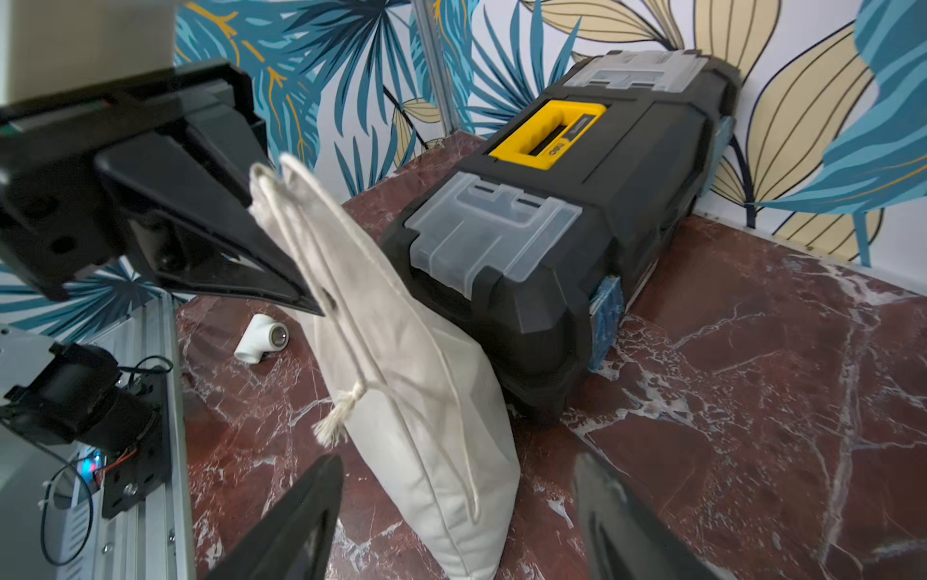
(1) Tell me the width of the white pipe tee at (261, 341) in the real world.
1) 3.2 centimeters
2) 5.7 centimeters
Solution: 2
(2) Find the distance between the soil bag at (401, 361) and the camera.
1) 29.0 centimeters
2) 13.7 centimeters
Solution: 2
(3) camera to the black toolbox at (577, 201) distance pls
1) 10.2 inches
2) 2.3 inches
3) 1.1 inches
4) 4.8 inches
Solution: 1
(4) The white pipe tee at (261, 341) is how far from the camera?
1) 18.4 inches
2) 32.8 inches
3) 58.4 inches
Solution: 1
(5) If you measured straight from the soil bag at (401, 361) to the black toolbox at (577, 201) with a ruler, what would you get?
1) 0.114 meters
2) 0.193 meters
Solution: 2
